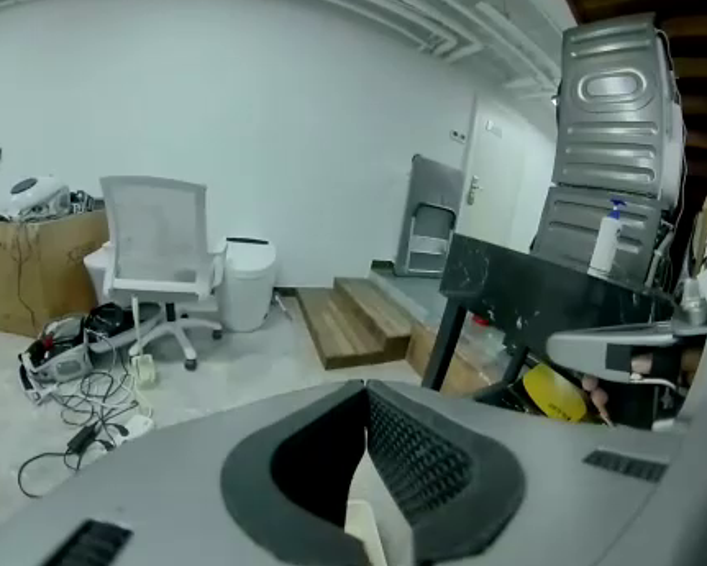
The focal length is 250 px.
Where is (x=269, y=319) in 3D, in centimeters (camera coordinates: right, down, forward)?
(-59.6, 26.4, 173.4)

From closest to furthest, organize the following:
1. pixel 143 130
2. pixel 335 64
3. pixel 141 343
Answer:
1. pixel 141 343
2. pixel 143 130
3. pixel 335 64

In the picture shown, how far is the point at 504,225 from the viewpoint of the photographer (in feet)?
9.315

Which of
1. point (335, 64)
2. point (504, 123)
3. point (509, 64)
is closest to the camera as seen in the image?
point (335, 64)

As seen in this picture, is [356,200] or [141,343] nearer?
[141,343]

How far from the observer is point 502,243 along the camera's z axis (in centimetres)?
293.4

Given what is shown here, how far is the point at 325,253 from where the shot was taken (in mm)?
2106

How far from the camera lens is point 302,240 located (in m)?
1.988

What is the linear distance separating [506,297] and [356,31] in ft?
7.773

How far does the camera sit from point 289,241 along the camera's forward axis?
76.95 inches

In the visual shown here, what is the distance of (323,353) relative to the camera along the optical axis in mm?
1330

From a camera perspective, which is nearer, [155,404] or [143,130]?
[155,404]

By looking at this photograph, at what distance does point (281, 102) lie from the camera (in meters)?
1.534

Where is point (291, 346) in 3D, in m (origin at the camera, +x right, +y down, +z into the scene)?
(-0.376, 0.391, 1.478)

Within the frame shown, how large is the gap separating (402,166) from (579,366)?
2252 mm

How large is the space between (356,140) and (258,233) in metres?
1.105

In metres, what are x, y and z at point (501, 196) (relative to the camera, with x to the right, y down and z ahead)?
(1.816, -1.042, 2.652)

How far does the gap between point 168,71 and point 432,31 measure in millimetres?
2140

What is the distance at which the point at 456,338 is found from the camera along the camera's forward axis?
1.922 feet

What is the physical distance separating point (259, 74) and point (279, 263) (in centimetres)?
148.0

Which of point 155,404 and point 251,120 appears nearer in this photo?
point 155,404

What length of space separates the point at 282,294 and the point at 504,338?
1669mm

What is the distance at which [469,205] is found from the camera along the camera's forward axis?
8.236 feet
